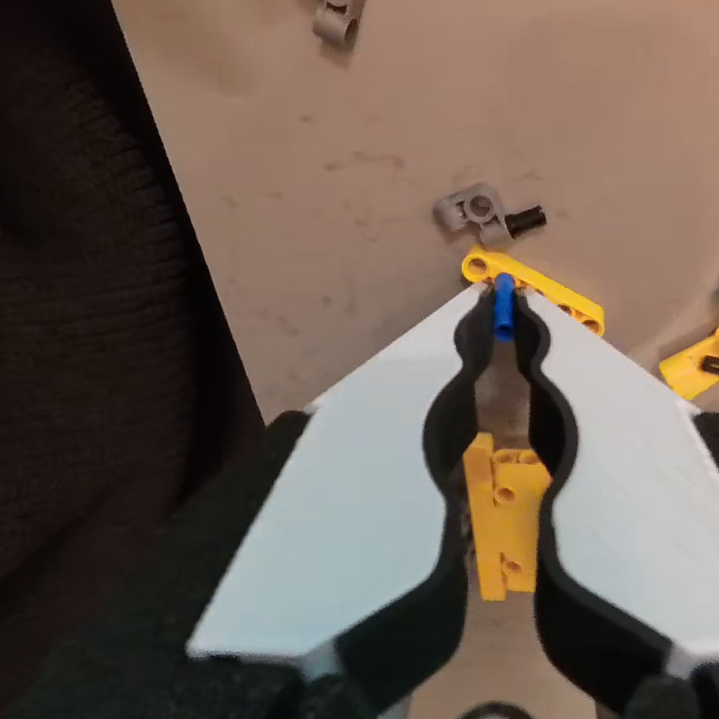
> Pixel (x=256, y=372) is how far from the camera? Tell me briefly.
Close to 8.1 inches.
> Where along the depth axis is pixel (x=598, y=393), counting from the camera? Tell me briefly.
3.7 inches or so.
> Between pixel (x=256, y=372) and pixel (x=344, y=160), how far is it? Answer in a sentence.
It comes to 2.9 inches.
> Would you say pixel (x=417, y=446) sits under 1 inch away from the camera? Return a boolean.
false
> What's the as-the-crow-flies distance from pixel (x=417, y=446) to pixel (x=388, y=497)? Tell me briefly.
0.4 inches or so.
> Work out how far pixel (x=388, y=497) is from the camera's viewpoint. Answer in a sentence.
It's 3.3 inches away.
